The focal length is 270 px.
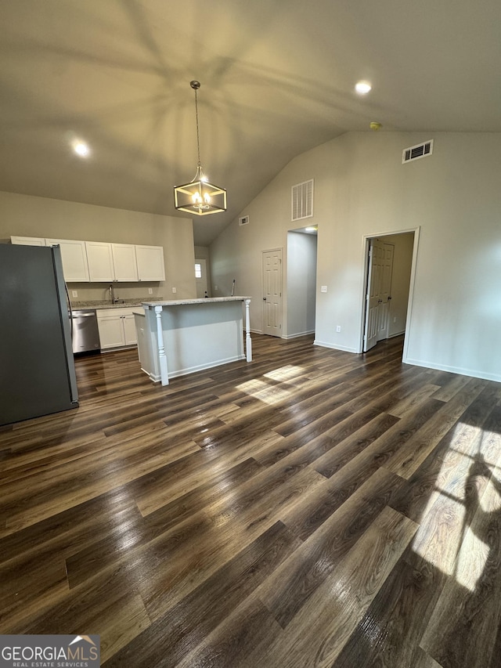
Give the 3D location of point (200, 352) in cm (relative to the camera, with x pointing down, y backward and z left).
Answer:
(29, -427, 80)

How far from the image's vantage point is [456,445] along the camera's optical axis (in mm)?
2297

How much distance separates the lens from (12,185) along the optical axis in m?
4.68

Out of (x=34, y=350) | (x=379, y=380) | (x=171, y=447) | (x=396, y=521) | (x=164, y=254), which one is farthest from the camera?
(x=164, y=254)

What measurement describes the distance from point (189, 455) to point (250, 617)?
1218 millimetres

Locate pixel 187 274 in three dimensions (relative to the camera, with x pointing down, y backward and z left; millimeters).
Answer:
(-1577, -7109, 1671)

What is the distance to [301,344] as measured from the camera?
5895mm

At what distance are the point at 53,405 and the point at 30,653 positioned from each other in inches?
93.1

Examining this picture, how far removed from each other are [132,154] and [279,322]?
439 cm

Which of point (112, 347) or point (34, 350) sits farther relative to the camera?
point (112, 347)

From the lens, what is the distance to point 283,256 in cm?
617

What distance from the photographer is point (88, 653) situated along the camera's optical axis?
1.05 meters

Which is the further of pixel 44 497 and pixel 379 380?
pixel 379 380

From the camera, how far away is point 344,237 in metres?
5.02

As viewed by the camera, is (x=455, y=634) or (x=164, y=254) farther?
(x=164, y=254)

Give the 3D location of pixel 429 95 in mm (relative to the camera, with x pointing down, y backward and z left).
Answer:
(-2498, -2814, -1878)

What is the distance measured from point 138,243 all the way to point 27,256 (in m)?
3.88

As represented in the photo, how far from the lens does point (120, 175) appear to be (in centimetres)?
502

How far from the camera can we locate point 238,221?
7281mm

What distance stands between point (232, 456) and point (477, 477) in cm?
182

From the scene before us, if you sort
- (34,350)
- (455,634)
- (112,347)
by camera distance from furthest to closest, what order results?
(112,347) → (34,350) → (455,634)

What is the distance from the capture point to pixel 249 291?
742 centimetres

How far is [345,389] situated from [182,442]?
6.96 ft
